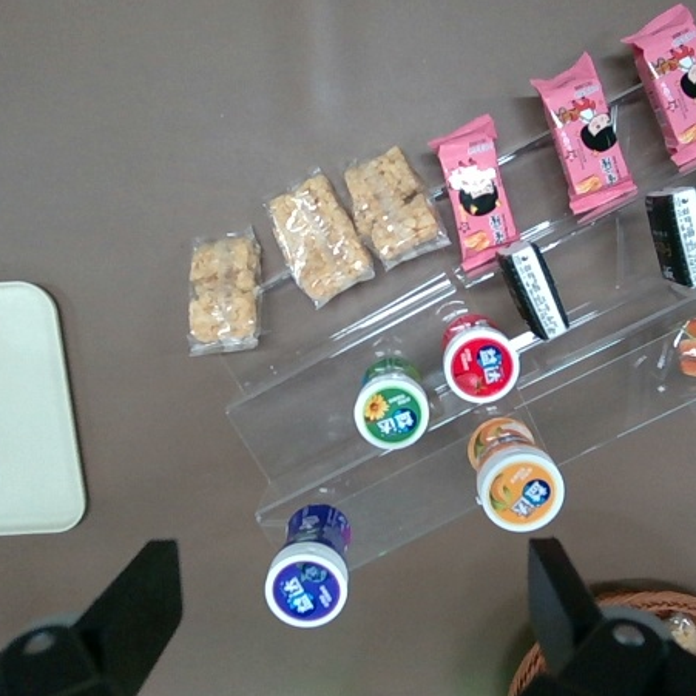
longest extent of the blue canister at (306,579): 9.0 cm
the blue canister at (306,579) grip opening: 5.2 cm
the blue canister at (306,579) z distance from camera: 39.6 cm
